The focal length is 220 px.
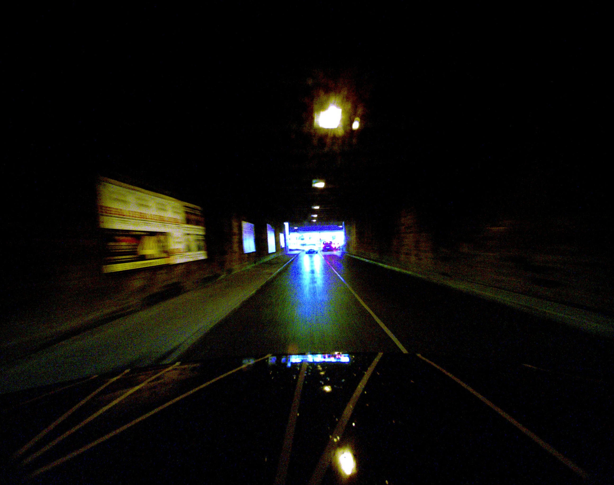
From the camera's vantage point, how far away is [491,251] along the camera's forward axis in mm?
5858

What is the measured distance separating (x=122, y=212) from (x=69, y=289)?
5.53 ft

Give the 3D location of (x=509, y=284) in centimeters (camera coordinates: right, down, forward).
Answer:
(496, 97, 531)

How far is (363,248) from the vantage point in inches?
802

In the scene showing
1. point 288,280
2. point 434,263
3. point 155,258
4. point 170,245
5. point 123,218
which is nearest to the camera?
point 123,218

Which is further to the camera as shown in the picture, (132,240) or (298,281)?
(298,281)

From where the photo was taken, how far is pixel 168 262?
556 cm

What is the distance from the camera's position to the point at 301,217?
24.9m

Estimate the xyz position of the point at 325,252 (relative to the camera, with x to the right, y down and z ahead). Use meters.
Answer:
(2.70, 1.13, 33.69)

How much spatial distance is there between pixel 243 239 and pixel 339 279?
226 inches

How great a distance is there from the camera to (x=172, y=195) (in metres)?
6.06

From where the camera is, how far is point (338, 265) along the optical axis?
15.1 m

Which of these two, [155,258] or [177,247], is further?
[177,247]

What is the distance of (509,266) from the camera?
530cm

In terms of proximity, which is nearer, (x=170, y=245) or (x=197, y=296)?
(x=170, y=245)

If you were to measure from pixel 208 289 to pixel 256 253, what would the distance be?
711 centimetres

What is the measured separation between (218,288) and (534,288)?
859 centimetres

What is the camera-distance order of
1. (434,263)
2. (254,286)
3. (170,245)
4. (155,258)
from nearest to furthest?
(155,258)
(170,245)
(254,286)
(434,263)

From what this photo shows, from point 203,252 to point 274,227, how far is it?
1511 centimetres

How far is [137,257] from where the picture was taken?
464 centimetres

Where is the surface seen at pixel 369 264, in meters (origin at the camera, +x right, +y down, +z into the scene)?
(4.31, 1.35, 15.11)

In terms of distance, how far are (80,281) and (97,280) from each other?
25 centimetres

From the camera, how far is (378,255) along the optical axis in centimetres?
1579
